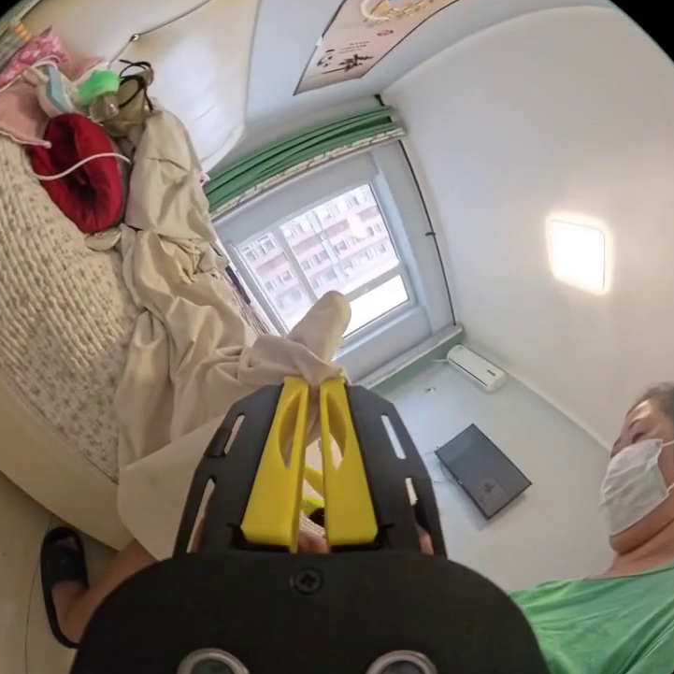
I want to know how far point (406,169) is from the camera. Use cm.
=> Its depth is about 283.4 centimeters.
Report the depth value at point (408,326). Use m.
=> Estimated at 3.711 meters.
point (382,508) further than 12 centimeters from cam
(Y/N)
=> N
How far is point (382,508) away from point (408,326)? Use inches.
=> Straight line: 149.2 inches.
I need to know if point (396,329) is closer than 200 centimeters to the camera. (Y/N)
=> N
